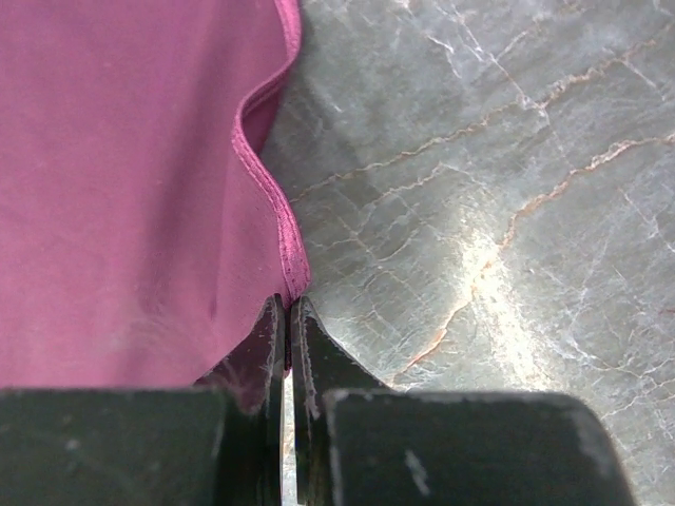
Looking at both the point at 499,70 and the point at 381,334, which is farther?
the point at 381,334

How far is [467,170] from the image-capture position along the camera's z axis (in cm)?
16.6

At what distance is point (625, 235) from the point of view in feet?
0.53

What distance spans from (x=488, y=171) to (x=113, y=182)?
15.3 centimetres

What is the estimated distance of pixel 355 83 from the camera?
167mm

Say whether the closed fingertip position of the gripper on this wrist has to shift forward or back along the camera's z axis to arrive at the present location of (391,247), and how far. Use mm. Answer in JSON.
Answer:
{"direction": "forward", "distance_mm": 27}

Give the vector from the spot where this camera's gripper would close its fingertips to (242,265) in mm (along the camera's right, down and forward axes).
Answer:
(-23, -12, 33)

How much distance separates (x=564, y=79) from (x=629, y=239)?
5.8 cm

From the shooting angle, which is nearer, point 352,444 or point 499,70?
point 352,444

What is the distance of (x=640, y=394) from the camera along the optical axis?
171 mm

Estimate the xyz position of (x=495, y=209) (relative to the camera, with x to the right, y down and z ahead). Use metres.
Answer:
(0.055, -0.015, 0.167)

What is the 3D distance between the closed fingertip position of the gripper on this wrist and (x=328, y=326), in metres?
0.04

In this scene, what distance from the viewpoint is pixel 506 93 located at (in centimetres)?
16.0

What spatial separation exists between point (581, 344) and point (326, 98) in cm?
12.8

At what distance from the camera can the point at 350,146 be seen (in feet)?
0.56

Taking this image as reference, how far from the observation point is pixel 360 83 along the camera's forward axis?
16.6 cm

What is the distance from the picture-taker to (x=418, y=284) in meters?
0.18

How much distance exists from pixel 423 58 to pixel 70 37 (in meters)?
0.15

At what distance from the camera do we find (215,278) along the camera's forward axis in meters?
0.19

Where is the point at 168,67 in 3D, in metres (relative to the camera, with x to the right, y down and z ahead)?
(-0.068, -0.074, 0.176)

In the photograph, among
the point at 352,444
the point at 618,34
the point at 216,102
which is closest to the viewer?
the point at 352,444

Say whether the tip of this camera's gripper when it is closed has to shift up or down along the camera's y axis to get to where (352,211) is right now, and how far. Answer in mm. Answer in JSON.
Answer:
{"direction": "up", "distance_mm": 33}

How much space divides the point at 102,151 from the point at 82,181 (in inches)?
0.71

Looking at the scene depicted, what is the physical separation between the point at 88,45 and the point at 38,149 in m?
0.05

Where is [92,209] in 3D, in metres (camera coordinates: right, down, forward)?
(-0.111, -0.020, 0.197)

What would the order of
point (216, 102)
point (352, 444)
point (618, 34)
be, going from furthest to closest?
point (216, 102) → point (618, 34) → point (352, 444)
